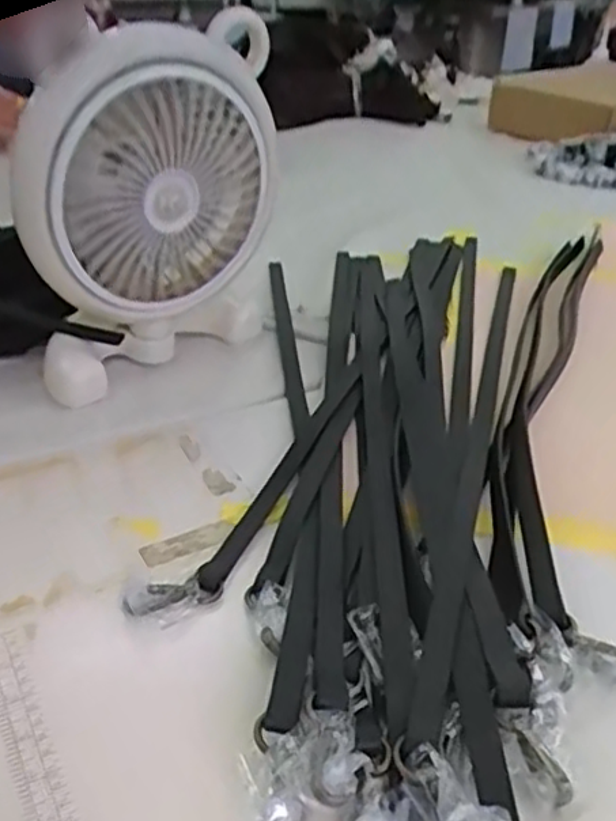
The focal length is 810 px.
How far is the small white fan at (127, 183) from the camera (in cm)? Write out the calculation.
Opposite edges: (89, 21), (87, 406)
Actual size ≈ 32.6 cm
Size in the image = √((89 − 87)² + (406 − 21)²) = 385 px
Depth = focal length × actual size / size in the image = 810 × 32.6 / 385 = 68.6 cm
